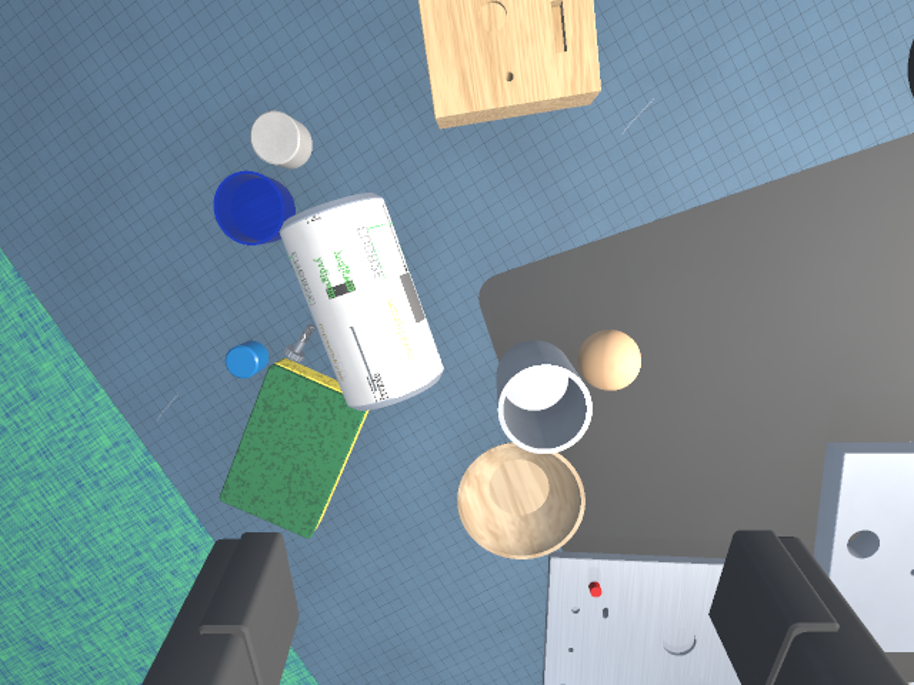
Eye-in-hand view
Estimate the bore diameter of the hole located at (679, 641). Approximately 0.024m.
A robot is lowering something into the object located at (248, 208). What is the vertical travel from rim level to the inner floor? Approximately 0.018m.
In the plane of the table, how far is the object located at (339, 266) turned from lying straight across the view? Approximately 71 degrees.
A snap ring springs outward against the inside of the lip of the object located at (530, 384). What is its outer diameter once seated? Approximately 0.047m.
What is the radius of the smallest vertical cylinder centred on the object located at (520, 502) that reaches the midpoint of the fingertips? Approximately 0.112m.
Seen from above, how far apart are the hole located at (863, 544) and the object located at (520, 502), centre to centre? Approximately 0.235m.
